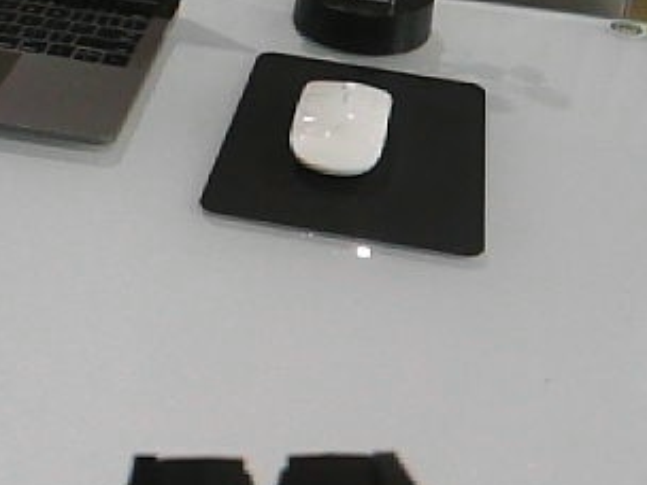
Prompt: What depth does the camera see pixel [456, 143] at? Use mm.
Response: 691 millimetres

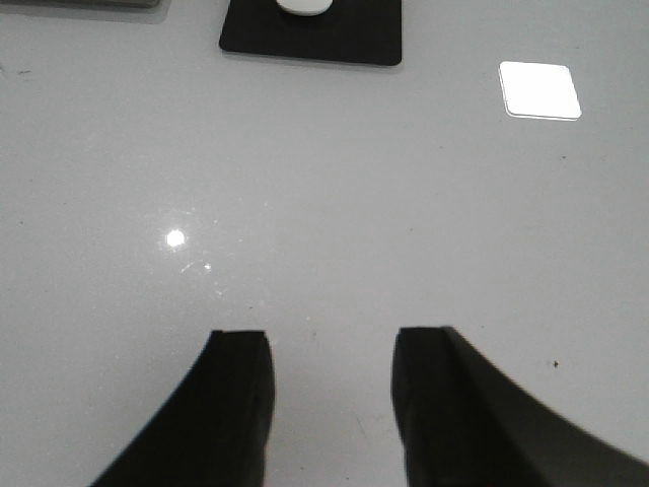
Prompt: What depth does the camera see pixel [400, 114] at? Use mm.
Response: 420 millimetres

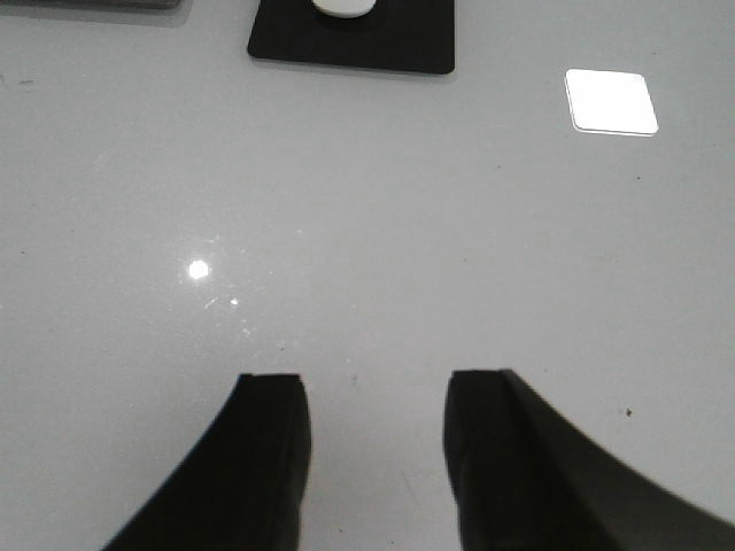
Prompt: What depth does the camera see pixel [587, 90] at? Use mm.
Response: 450 millimetres

